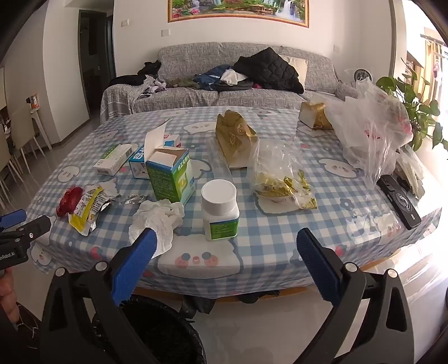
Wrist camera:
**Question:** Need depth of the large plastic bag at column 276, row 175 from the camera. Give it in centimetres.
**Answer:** Approximately 23.5 centimetres.

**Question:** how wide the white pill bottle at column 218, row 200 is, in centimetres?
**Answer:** Approximately 3.9 centimetres.

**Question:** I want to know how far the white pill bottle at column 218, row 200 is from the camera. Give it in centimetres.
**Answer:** Approximately 16.9 centimetres.

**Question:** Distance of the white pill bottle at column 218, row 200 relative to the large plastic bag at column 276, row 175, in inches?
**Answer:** Approximately 4.1 inches.

